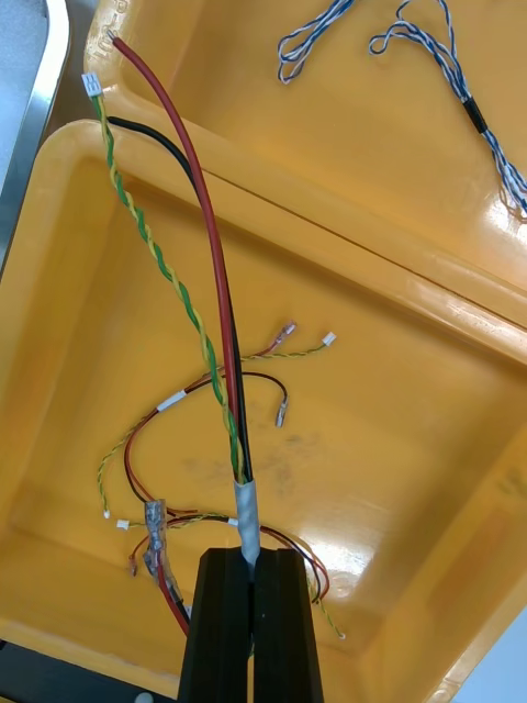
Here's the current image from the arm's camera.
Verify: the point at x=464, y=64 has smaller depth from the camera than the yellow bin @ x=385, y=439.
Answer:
Yes.
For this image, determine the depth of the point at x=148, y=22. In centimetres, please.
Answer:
Around 18.2 centimetres.
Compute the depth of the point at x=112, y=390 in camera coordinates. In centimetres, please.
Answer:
It's about 29.0 centimetres away.
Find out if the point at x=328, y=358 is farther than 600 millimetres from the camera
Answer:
No.
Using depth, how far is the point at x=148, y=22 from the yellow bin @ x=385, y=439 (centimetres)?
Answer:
It comes to 26.9 centimetres.
